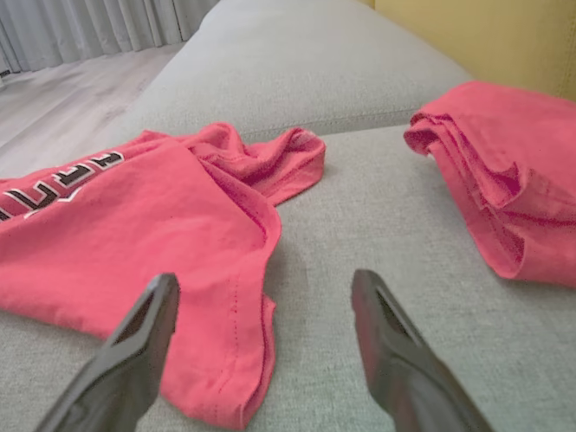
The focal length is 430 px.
Q: Is the distance from the camera to the hem located at [223, 398] smaller than the distance from the camera to the point at [3, 295]?
A: yes
Q: Could you work out the distance between the point at [91, 58] and the hem located at [223, 398]?
A: 391.4 cm
Q: From the camera's point of view, how much farther is the point at [91, 58] than the point at [52, 103]?
A: 110.7 cm
Q: By how much does the camera's distance to the point at [384, 72] exceed its distance to the point at [425, 316]?
A: 44.1 cm
Q: Give me the range from the camera to the point at [294, 154].
A: 32.2 cm
